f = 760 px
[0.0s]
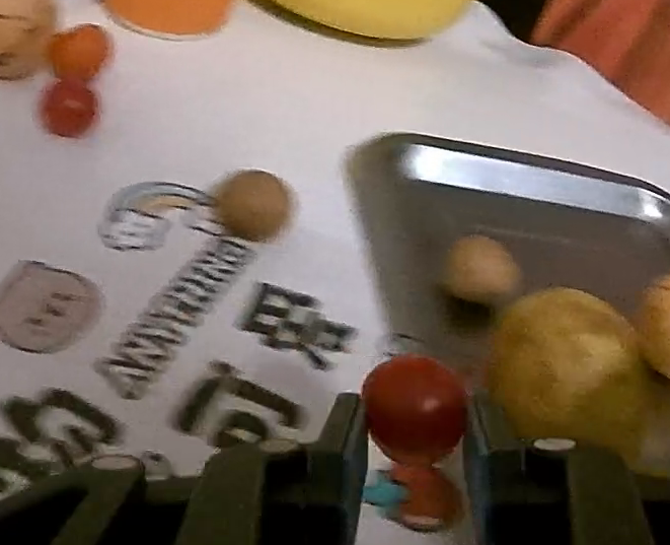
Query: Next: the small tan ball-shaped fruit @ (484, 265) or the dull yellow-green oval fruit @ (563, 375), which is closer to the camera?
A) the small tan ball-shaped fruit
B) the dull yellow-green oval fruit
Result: B
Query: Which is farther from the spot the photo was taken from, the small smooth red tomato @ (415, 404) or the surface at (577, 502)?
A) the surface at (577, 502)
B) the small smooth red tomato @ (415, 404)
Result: B
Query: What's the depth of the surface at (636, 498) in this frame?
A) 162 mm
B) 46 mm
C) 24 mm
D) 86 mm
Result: D
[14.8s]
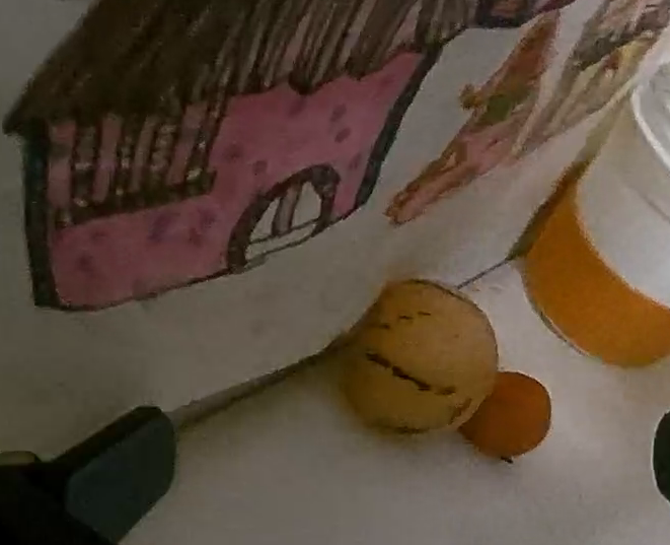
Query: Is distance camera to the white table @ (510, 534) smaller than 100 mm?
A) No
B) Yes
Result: A
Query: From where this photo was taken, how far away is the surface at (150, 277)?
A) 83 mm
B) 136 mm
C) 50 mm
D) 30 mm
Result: B
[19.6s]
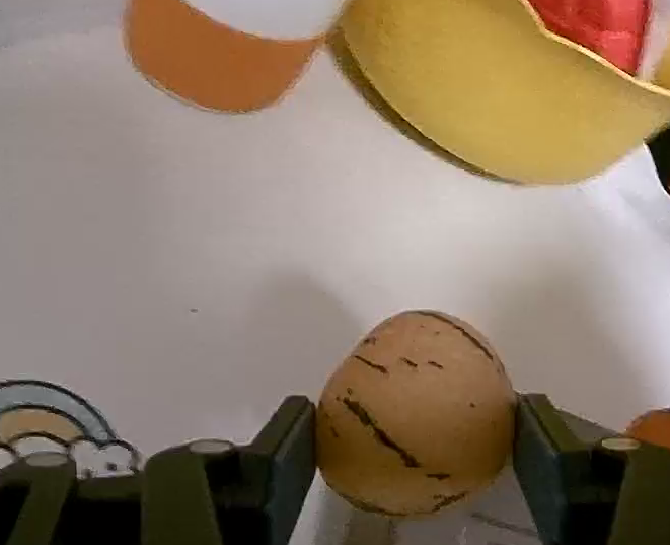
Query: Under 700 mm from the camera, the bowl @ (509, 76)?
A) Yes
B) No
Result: A
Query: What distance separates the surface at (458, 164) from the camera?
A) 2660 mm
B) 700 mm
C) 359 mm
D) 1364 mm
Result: C
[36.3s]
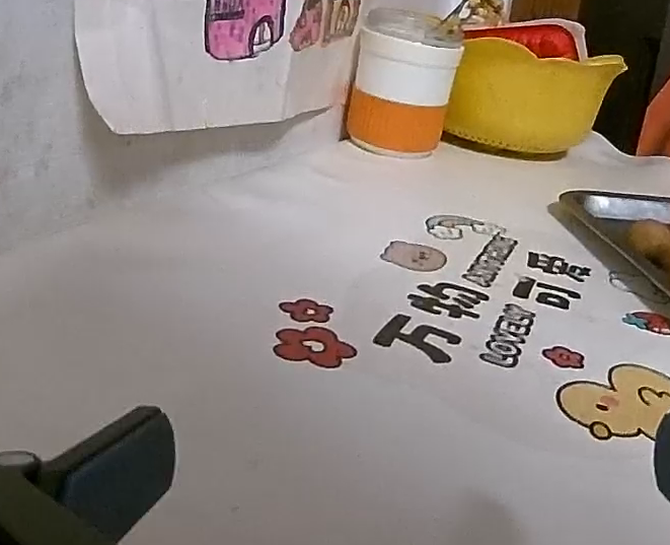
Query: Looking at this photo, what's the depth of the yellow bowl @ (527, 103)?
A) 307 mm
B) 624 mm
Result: B
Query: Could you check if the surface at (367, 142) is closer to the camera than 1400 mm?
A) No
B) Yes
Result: B
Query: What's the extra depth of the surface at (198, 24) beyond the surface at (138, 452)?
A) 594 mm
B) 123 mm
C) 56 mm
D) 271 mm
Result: D
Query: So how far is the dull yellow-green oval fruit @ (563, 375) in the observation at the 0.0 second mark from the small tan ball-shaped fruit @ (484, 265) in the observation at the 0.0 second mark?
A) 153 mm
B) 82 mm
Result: B
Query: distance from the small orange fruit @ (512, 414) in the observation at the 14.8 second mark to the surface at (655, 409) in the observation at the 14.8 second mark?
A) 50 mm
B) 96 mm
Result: B
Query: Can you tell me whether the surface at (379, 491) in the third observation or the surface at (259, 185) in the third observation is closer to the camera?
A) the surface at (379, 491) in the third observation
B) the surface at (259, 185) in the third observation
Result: A
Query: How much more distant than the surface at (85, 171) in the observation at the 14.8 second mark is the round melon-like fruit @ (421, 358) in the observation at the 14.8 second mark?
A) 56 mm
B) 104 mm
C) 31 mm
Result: B
